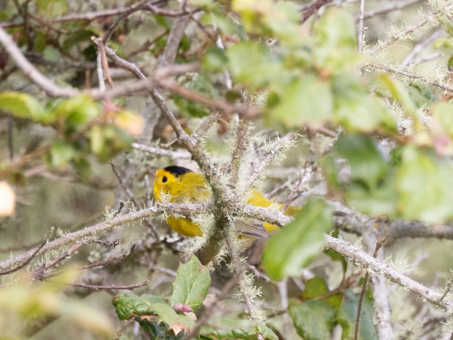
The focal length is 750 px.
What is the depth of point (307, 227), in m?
0.416
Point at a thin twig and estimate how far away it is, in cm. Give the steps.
Position in the image: (110, 286)
Opposite edges: (68, 285), (148, 284)
Size in pixels = √((148 - 68)² + (285 - 284)²) = 80 px
True size ≈ 6.3 cm
Depth = focal length · true size / size in pixels = 750 · 6.3 / 80 = 59.1 cm
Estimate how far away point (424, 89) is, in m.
0.680
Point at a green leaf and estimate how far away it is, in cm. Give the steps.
Position in the image: (298, 241)
Opposite edges: (268, 275), (327, 205)
Size in pixels = √((327 - 268)² + (275 - 205)²) = 92 px
True size ≈ 5.0 cm
Depth = focal length · true size / size in pixels = 750 · 5.0 / 92 = 40.8 cm
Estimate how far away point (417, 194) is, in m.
0.395
